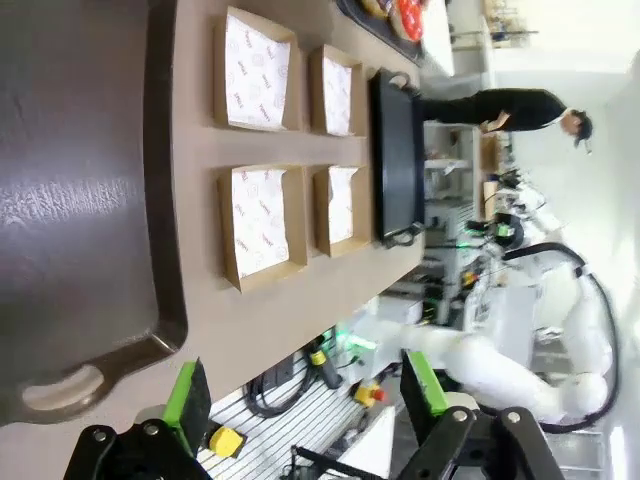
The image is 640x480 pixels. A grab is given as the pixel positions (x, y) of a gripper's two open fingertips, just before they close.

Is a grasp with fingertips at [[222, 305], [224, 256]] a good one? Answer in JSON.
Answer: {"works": false, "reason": "finger_hits_object"}

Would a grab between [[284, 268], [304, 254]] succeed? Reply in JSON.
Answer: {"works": false, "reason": "finger_hits_object"}

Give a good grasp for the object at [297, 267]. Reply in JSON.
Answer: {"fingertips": [[263, 257], [266, 295]]}

